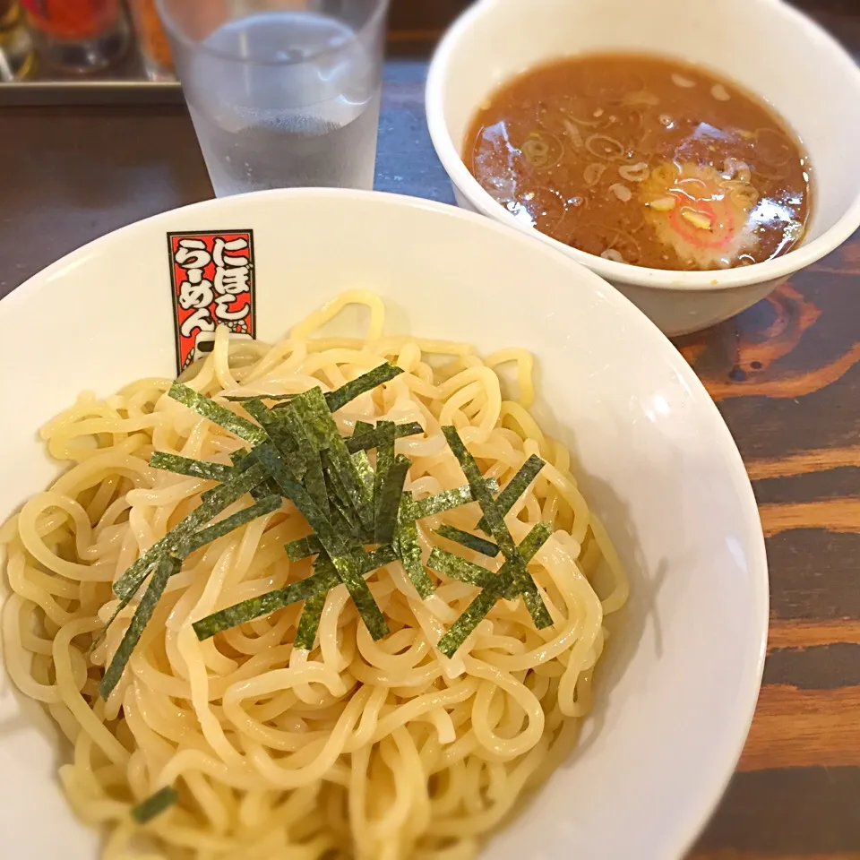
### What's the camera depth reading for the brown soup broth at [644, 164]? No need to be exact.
The image puts the brown soup broth at [644, 164] at a depth of 0.41 metres.

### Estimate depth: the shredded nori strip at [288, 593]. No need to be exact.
The range from the camera to the shredded nori strip at [288, 593] is 0.30 metres.

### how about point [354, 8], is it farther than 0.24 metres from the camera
Yes

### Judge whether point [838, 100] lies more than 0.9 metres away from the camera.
No

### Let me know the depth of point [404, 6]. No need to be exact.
In this image, the depth of point [404, 6] is roughly 0.54 metres.

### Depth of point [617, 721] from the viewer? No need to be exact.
Seen from the camera, point [617, 721] lies at a depth of 0.30 metres.

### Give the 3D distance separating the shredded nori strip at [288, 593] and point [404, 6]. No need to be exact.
The straight-line distance between the shredded nori strip at [288, 593] and point [404, 6] is 0.33 metres.

